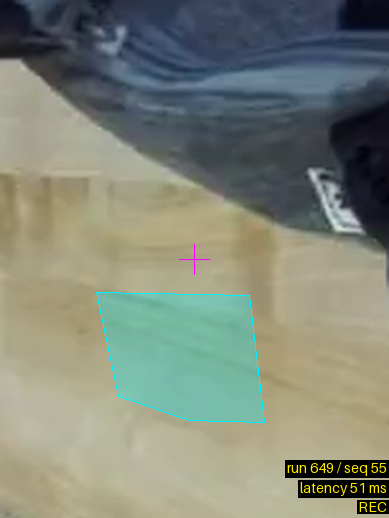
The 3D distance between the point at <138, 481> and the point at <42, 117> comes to 0.176 metres.
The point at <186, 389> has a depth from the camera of 0.350 metres.
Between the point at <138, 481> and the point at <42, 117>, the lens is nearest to the point at <138, 481>.
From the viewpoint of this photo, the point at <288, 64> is 0.187 metres away.
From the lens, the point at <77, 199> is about 0.415 metres away.
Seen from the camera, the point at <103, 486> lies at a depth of 0.389 metres.
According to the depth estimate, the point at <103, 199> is 0.399 metres from the camera.
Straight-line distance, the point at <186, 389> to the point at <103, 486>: 0.070 metres.
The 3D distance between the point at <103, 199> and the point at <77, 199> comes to 0.020 metres.
